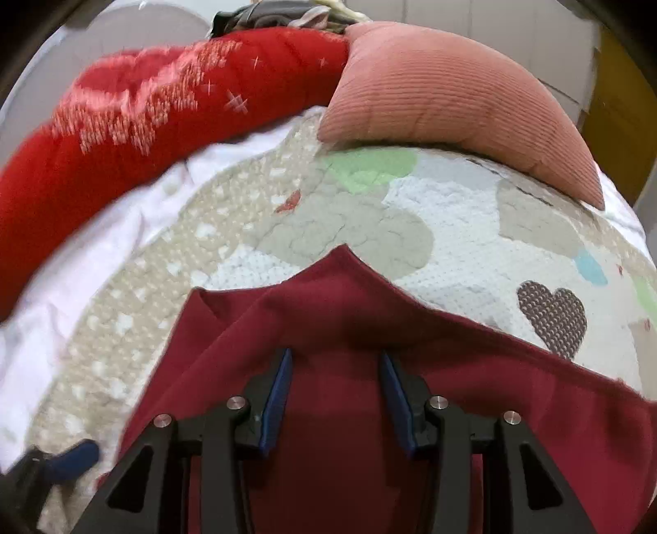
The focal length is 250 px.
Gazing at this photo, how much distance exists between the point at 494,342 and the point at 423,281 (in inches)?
2.41

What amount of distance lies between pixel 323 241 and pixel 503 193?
19.2 centimetres

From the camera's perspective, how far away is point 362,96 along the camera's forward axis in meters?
0.189

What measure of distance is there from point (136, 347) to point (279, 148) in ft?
0.800

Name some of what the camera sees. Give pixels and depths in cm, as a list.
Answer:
- pink ribbed cushion [444,103]: 17.9 cm
- red garment [337,312]: 11.9 cm

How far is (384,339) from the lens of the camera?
0.119 m

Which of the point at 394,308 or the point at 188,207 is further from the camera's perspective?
the point at 188,207

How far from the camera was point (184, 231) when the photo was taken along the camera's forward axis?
181 millimetres

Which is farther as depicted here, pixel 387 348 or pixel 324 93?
pixel 324 93

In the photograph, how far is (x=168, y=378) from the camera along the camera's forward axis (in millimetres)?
112

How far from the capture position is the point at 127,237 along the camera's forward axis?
0.179 metres

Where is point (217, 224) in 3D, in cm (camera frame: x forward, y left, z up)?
(18.6, 9.1, 5.4)

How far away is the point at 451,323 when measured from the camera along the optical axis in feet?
0.367

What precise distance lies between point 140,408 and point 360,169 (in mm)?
252

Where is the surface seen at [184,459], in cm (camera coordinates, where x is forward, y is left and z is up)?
(6.1, 4.9, -5.7)

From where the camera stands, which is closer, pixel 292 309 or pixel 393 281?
pixel 292 309

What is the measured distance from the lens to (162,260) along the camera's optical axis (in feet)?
0.541

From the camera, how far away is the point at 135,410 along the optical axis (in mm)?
102
